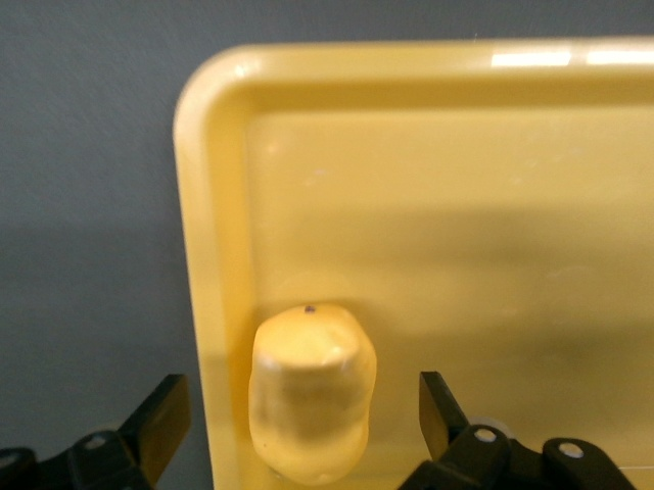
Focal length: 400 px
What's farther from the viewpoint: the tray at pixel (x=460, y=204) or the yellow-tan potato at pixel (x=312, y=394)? The tray, it's more distant.
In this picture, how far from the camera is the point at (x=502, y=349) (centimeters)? Around 22.4 cm.
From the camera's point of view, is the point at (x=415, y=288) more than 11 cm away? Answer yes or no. yes
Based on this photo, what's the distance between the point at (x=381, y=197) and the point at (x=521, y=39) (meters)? Estimated: 0.101 m.
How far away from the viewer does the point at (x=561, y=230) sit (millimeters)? Close to 209 mm.
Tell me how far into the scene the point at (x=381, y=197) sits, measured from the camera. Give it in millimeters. Roughly 204 mm from the viewpoint.
